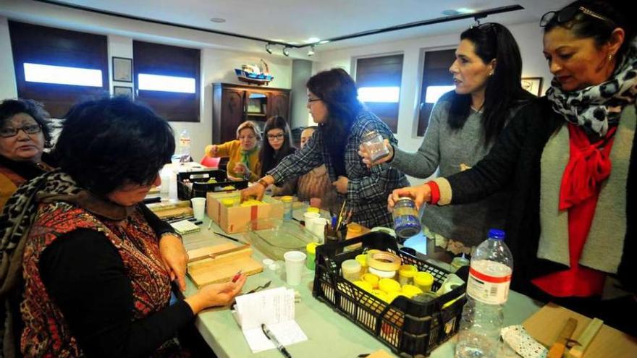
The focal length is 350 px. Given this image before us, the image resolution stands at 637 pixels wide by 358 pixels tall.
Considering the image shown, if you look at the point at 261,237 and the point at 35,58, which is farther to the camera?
the point at 35,58

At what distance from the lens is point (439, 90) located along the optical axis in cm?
487

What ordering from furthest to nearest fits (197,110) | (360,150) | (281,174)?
(197,110) → (281,174) → (360,150)

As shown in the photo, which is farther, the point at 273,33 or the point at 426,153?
the point at 273,33

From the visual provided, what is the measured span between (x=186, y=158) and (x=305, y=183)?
2105 millimetres

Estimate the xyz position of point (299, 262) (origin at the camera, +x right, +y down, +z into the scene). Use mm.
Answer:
(-65, 286, 1182)

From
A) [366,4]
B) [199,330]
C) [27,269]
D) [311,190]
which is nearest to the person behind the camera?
[27,269]

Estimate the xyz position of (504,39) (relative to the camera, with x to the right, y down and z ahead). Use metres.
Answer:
(0.72, -0.54, 1.34)

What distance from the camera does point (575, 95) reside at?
0.96m

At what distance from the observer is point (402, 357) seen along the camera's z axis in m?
0.87

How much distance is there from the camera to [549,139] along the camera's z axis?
3.41 ft

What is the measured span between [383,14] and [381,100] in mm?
1991

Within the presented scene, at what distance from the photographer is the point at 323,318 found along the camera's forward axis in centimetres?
102

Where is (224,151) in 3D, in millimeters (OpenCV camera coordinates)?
(-1075, -315, 3973)

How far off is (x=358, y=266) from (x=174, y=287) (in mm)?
651

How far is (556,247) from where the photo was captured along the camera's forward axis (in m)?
0.99

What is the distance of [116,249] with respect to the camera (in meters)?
0.91

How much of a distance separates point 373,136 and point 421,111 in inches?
152

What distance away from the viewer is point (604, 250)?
929mm

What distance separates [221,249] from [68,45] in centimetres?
504

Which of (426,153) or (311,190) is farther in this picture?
(311,190)

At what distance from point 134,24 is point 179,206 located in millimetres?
3766

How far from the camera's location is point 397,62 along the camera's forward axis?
5402 mm
